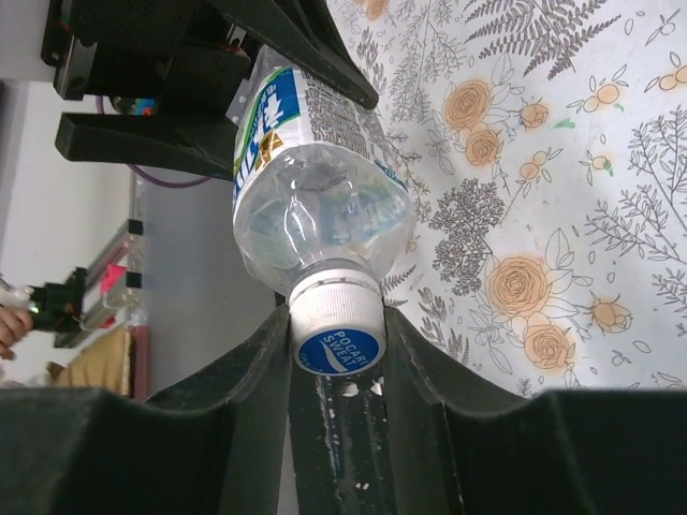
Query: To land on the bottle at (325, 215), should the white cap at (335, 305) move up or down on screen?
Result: up
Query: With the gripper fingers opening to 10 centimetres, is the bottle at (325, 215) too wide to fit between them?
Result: no
